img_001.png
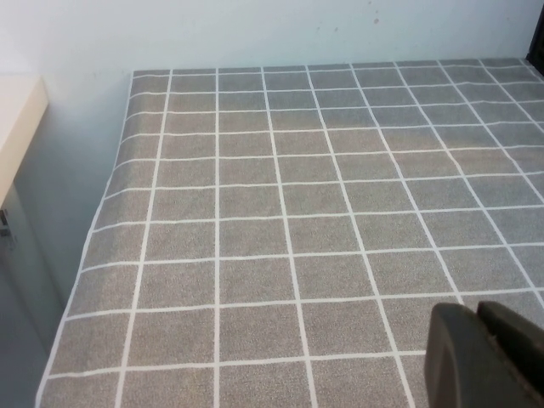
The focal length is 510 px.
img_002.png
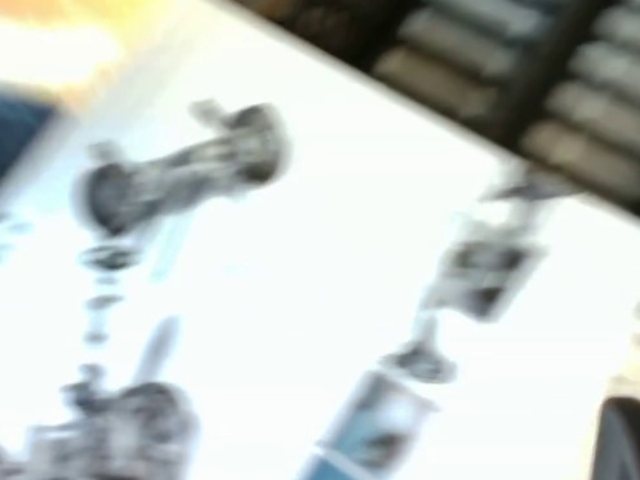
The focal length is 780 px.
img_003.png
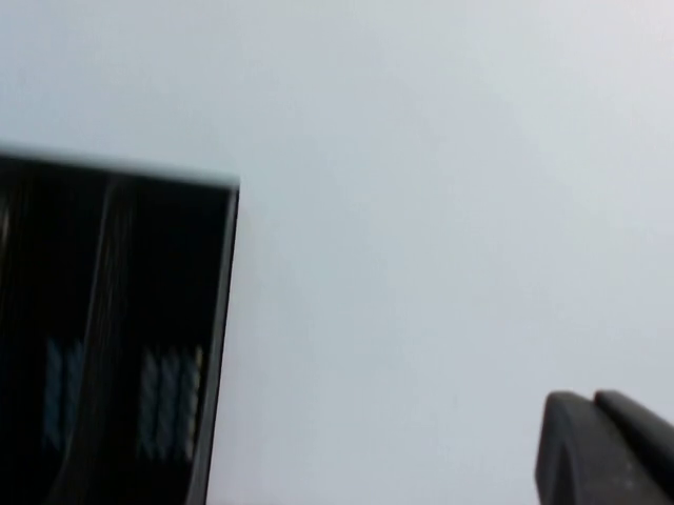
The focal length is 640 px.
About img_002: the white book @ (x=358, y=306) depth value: 0.221 metres.
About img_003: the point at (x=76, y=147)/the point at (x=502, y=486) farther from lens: The point at (x=502, y=486).
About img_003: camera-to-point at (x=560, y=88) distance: 0.612 metres.
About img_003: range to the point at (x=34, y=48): 0.542 metres.
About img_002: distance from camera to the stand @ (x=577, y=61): 0.376 metres.
